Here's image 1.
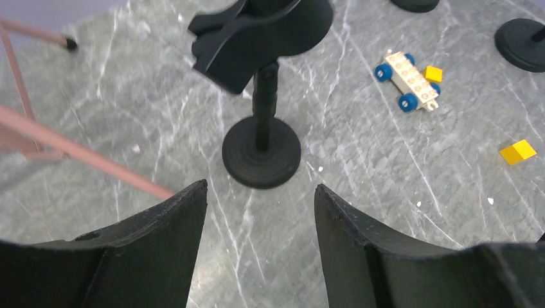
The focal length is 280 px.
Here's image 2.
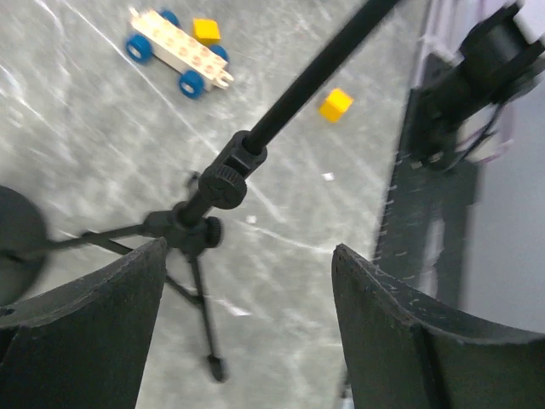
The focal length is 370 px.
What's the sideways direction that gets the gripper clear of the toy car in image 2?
Right.
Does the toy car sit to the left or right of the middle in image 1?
Right.
